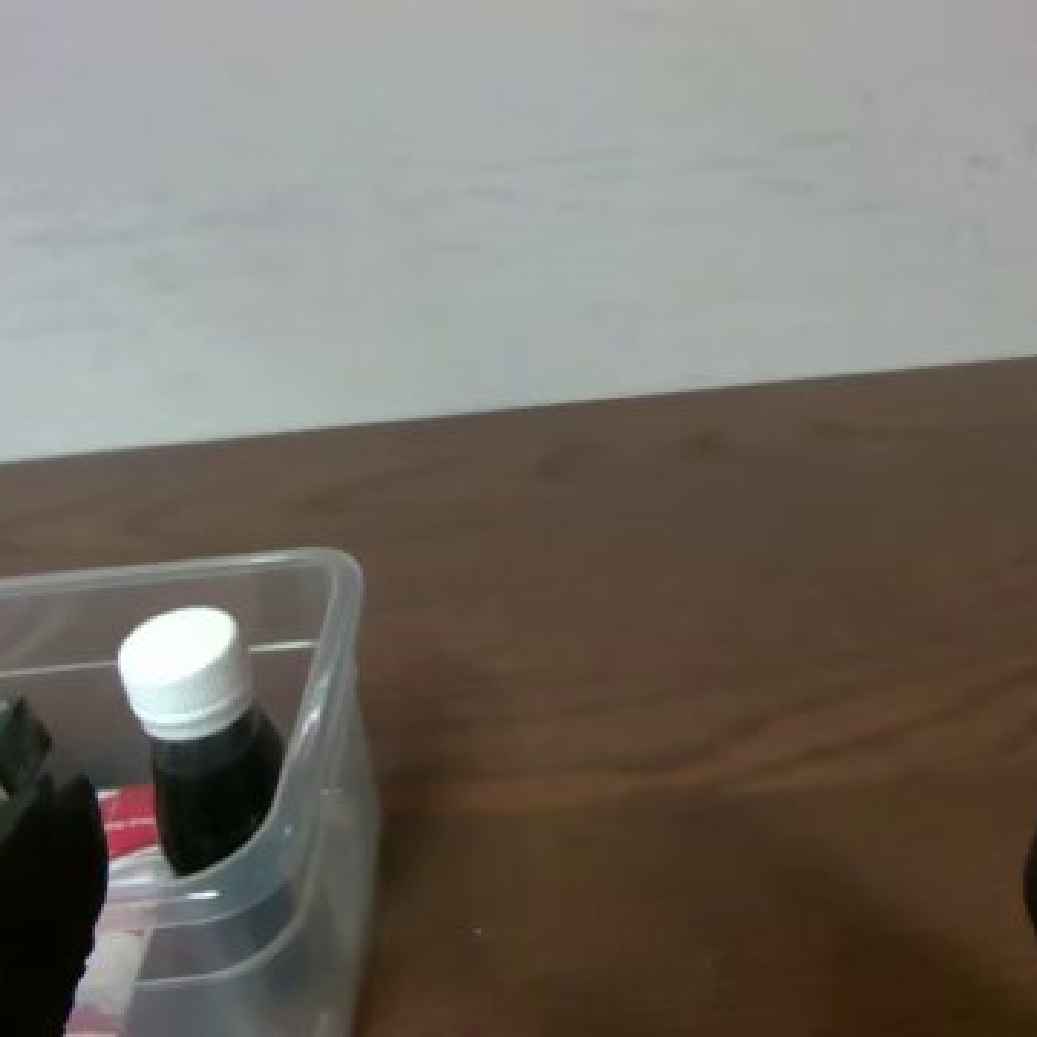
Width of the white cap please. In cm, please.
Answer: about 2.9 cm
